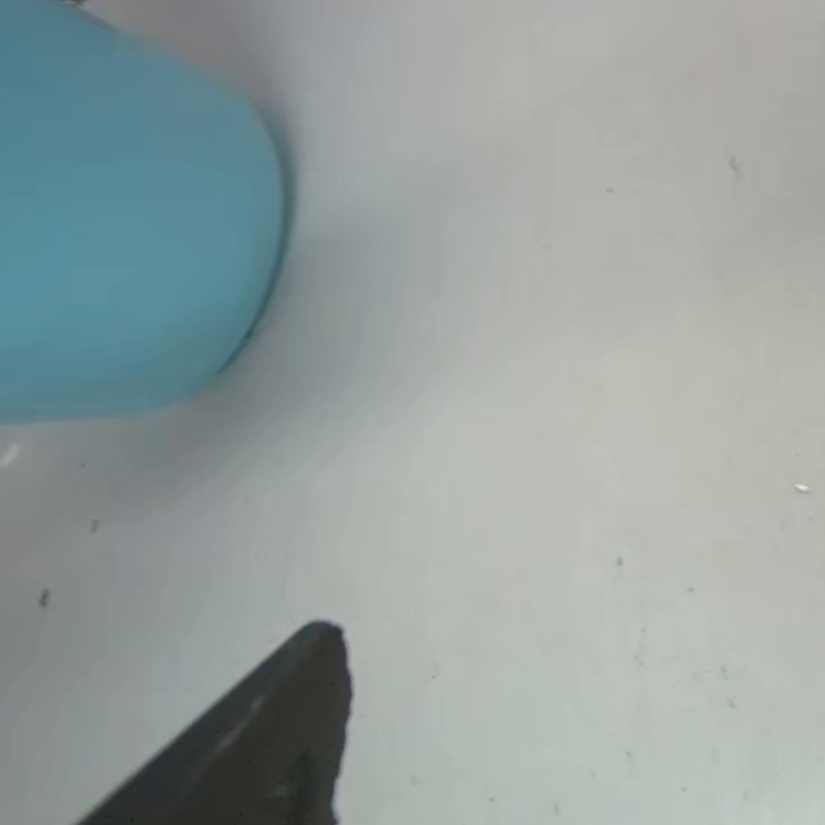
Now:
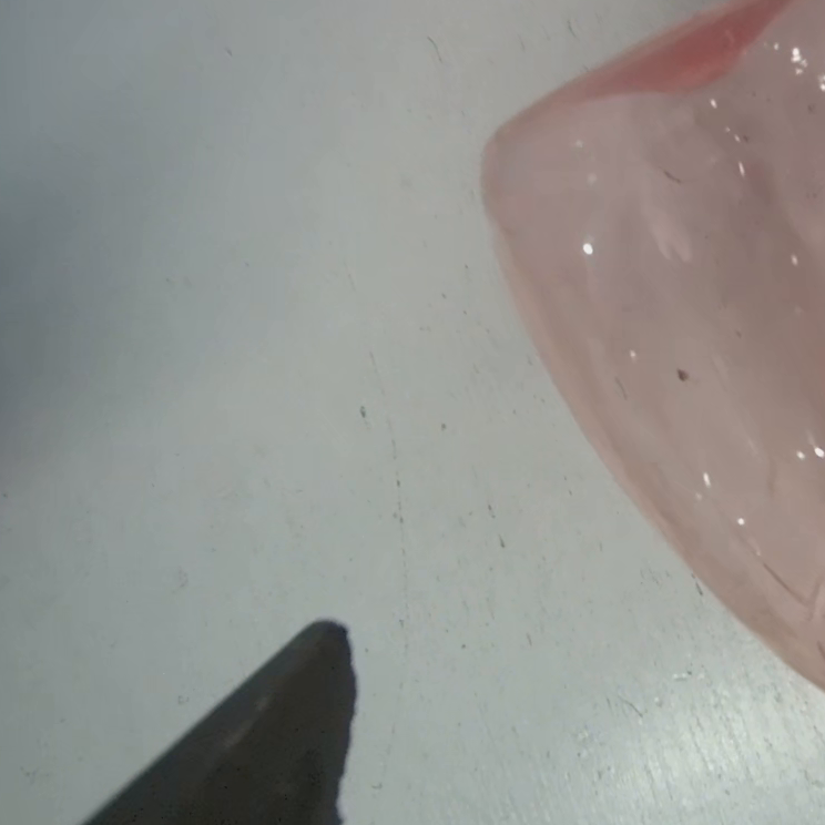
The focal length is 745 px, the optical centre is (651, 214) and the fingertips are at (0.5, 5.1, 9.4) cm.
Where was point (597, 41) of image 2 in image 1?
out of view
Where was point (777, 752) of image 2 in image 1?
out of view
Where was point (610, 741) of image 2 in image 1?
out of view
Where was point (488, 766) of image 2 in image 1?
out of view
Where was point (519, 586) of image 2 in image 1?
[745, 748]
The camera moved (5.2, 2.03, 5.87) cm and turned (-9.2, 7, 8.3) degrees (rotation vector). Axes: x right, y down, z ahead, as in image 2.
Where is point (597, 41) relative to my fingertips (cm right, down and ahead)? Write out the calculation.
Same point in image 1: out of view, so can't triangulate
Depth ≈ 18.7 cm
Right of the camera ≈ -1.4 cm
Down from the camera ≈ -4.1 cm
From the fingertips = (right, down, depth) - fingertips = (-1.4, -4.1, 18.7) - (0.5, 5.1, 9.4) = (-1.9, -9.2, 9.3) cm
Between the fingers? no
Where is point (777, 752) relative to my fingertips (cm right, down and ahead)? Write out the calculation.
Same point in image 1: out of view, so can't triangulate
Depth ≈ 16.8 cm
Right of the camera ≈ 2.8 cm
Down from the camera ≈ 11.3 cm
From the fingertips = (right, down, depth) - fingertips = (2.8, 11.3, 16.8) - (0.5, 5.1, 9.4) = (2.3, 6.2, 7.4) cm
Between the fingers? no
